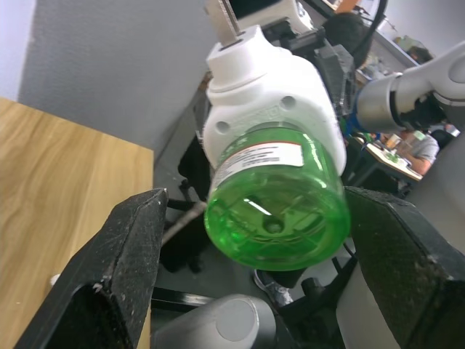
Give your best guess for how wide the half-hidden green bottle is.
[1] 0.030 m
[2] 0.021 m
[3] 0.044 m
[3] 0.044 m
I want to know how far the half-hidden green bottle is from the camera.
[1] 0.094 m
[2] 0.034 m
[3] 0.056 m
[1] 0.094 m
